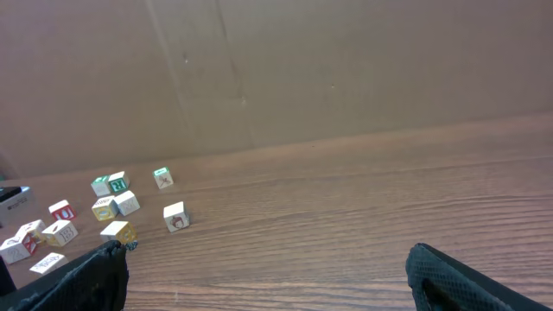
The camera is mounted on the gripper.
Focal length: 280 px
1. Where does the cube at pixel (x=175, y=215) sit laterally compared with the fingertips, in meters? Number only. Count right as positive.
-0.148
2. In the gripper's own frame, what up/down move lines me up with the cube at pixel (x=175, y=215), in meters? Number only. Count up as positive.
-0.185
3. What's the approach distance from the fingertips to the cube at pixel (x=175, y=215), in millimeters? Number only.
269
